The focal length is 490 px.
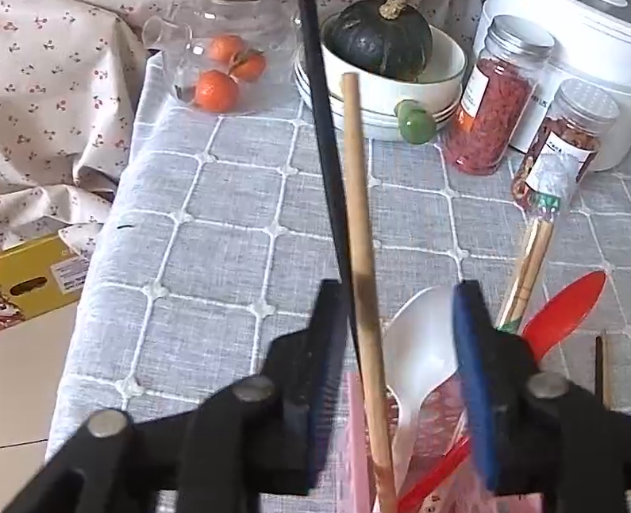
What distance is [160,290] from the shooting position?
0.32 metres

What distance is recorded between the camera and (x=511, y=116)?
388mm

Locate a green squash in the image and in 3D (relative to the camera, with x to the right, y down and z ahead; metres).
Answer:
(384, 48), at (0.058, -0.185, 0.403)

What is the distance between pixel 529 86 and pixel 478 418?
368 mm

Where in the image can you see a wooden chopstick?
(364,302)

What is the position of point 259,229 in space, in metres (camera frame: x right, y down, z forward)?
(-0.042, -0.020, 0.365)

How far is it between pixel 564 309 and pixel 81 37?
1.594 feet

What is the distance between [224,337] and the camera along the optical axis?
304 mm

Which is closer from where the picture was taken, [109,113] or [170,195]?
[170,195]

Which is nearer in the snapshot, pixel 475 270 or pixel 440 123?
pixel 475 270

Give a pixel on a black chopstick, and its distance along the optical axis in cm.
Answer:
(328,159), 12.1 cm

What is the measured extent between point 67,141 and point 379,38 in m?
0.38

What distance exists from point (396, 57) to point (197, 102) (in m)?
0.19

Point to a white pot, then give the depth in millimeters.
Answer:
[586,63], 354 millimeters

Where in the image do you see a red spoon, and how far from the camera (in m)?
[567, 298], 0.175 m

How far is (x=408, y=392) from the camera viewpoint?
18.9cm

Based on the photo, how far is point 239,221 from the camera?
1.202 ft

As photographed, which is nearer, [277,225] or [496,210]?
[277,225]

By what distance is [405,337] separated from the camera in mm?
179

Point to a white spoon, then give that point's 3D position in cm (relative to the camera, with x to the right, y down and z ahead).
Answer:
(424, 365), at (4.1, 4.4, 18.6)

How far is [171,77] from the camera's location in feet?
1.50

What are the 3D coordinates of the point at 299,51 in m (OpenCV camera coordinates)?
(-0.020, -0.199, 0.450)

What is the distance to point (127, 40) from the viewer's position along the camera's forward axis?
45.9cm
